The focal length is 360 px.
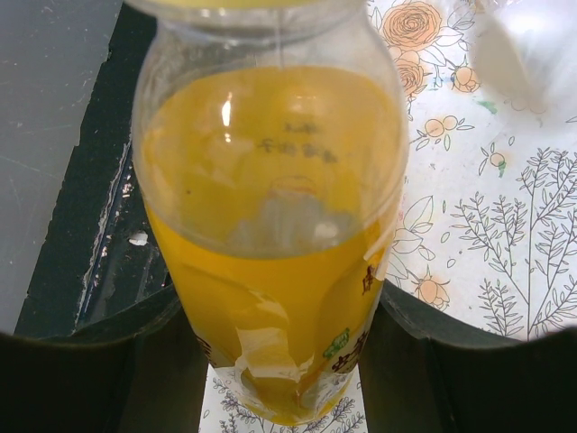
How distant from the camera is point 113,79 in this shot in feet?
1.004

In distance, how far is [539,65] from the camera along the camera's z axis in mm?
219

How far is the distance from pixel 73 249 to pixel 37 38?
226mm

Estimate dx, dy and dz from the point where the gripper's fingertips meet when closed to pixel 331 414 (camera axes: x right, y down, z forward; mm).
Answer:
(26, 94, 55)

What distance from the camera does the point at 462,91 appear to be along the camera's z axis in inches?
8.94

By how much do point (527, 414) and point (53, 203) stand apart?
33.8 centimetres

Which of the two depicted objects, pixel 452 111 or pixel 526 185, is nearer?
pixel 526 185

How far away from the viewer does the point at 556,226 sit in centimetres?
19.7

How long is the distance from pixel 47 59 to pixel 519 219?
0.416 meters

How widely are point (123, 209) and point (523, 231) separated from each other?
275mm

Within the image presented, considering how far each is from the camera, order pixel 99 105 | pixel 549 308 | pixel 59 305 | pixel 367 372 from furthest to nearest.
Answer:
pixel 99 105 → pixel 59 305 → pixel 549 308 → pixel 367 372

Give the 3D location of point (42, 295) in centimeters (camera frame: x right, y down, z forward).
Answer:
(-19.3, 5.9, 27.4)

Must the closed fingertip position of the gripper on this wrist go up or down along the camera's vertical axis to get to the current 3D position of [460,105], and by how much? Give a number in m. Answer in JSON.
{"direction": "up", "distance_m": 0.093}

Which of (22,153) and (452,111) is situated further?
(22,153)

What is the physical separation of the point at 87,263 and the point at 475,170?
0.282m

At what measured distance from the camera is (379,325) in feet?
0.332

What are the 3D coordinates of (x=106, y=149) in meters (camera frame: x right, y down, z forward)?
(-0.150, -0.059, 0.290)

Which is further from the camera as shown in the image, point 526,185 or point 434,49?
point 434,49

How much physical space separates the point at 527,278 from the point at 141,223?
0.847ft

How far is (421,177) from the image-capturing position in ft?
0.728

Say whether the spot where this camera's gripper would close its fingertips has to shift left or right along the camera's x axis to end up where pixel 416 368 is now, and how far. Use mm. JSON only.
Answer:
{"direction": "right", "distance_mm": 27}

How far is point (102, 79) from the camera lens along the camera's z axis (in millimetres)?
309

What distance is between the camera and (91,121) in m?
0.301

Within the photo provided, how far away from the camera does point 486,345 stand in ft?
0.210

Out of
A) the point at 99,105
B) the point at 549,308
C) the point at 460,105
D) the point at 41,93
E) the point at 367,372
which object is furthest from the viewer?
the point at 41,93

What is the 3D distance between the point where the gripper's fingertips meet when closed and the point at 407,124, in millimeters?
140

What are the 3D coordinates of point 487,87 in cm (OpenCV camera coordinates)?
(12.7, -8.5, 22.4)
